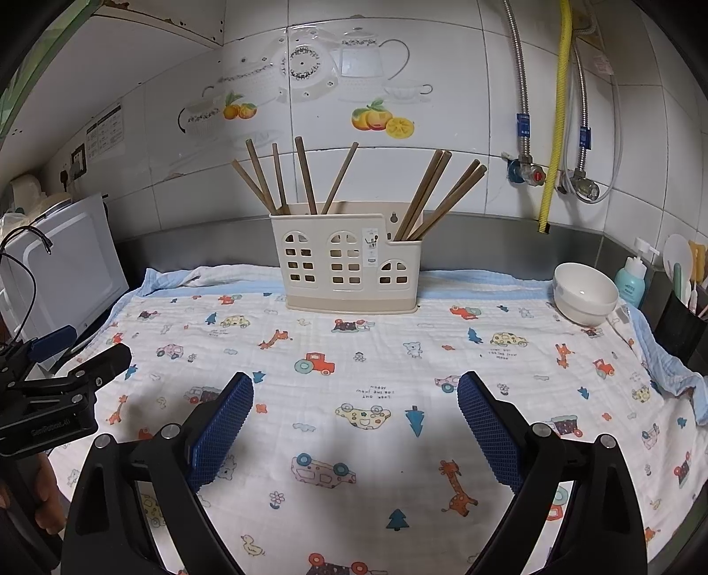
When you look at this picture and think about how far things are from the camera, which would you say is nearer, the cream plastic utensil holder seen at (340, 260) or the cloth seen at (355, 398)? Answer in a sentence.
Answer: Between the cream plastic utensil holder seen at (340, 260) and the cloth seen at (355, 398), the one more in the foreground is the cloth.
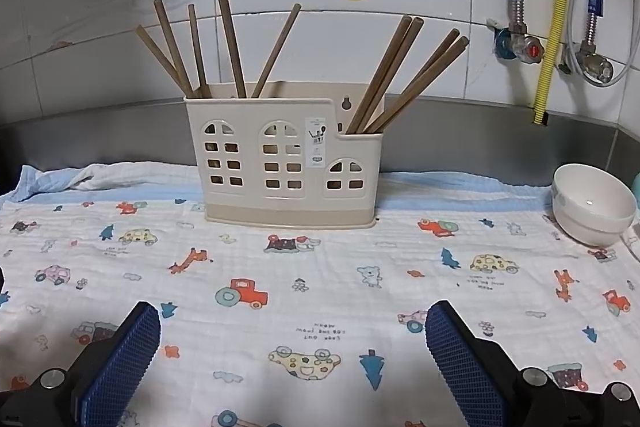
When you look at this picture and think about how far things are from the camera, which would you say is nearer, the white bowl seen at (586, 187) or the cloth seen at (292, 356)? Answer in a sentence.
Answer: Between the white bowl seen at (586, 187) and the cloth seen at (292, 356), the one more in the foreground is the cloth.
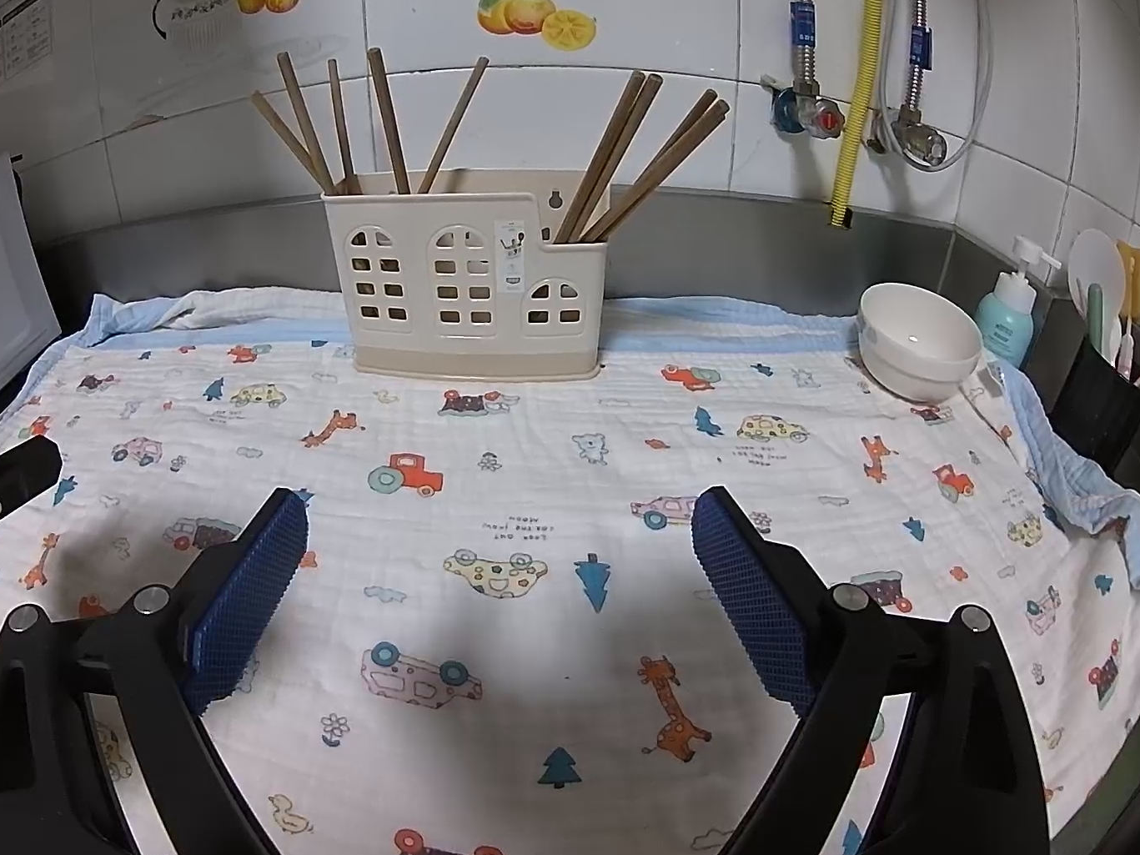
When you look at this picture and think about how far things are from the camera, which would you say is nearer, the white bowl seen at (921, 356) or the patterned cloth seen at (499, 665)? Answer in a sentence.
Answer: Between the white bowl seen at (921, 356) and the patterned cloth seen at (499, 665), the one more in the foreground is the patterned cloth.
